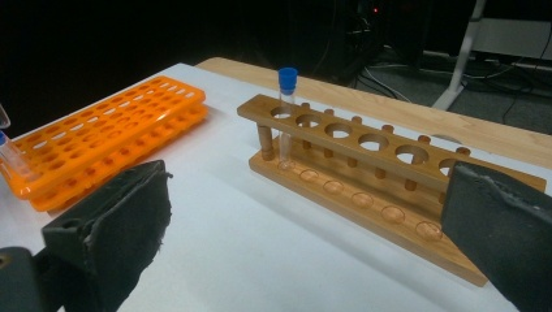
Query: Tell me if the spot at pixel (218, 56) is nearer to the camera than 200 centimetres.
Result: Yes
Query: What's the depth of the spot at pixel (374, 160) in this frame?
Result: About 21.0 centimetres
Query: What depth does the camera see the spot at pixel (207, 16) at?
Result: About 144.5 centimetres
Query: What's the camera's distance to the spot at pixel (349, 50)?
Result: About 166.2 centimetres
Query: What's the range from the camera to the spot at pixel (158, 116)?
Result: About 36.8 centimetres
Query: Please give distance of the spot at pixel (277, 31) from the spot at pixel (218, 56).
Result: About 35.6 centimetres
